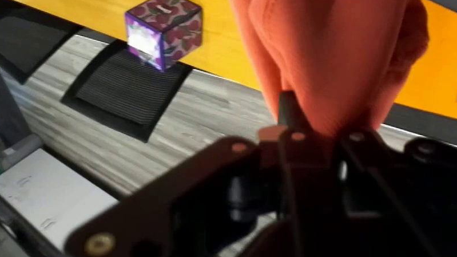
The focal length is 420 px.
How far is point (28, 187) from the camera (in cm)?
440.3
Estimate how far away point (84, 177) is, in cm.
453.8
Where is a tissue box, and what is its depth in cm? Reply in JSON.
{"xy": [165, 19], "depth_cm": 89.6}
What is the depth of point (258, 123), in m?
2.267
